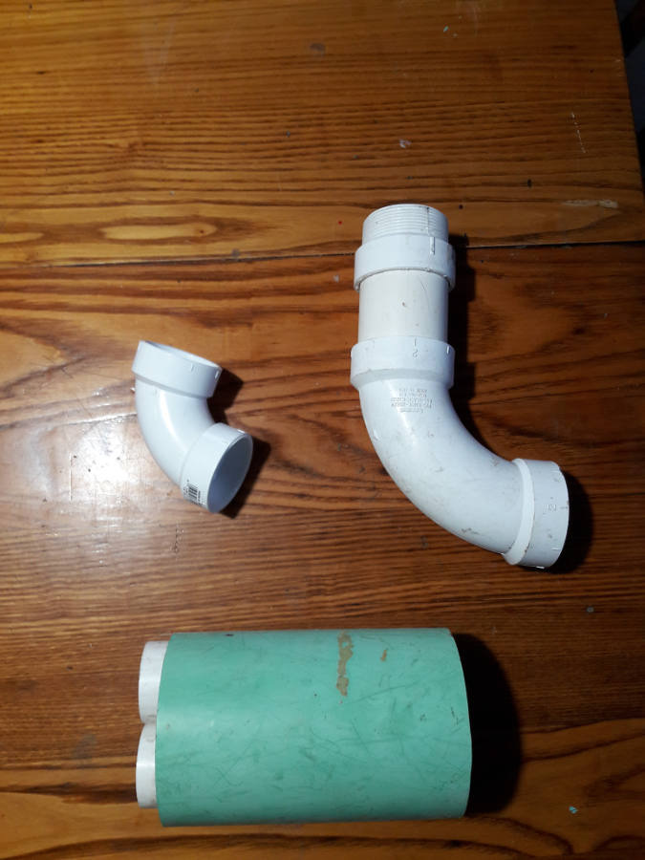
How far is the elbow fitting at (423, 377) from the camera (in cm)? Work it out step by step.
Endpoints: (371, 213), (535, 568)
True span ≈ 26.7 cm
Apparent span = sqrt((535 - 371)^2 + (568 - 213)^2) = 391 px
Focal length ≈ 700 px
Distance from the camera = focal length * true span / apparent span = 700 * 26.7 / 391 = 47.8 cm
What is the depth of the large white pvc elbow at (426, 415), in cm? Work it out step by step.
Endpoints: (371, 213), (535, 568)
True span ≈ 26.7 cm
Apparent span = sqrt((535 - 371)^2 + (568 - 213)^2) = 391 px
Distance from the camera = focal length * true span / apparent span = 700 * 26.7 / 391 = 47.8 cm
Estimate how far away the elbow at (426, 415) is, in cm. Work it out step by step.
Endpoints: (371, 213), (535, 568)
True span ≈ 26.7 cm
Apparent span = sqrt((535 - 371)^2 + (568 - 213)^2) = 391 px
Distance from the camera = focal length * true span / apparent span = 700 * 26.7 / 391 = 47.8 cm
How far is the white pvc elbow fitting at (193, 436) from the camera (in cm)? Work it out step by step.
Endpoints: (142, 340), (221, 512)
True span ≈ 12.8 cm
Apparent span = sqrt((221 - 142)^2 + (512 - 340)^2) = 189 px
Distance from the camera = focal length * true span / apparent span = 700 * 12.8 / 189 = 47.4 cm
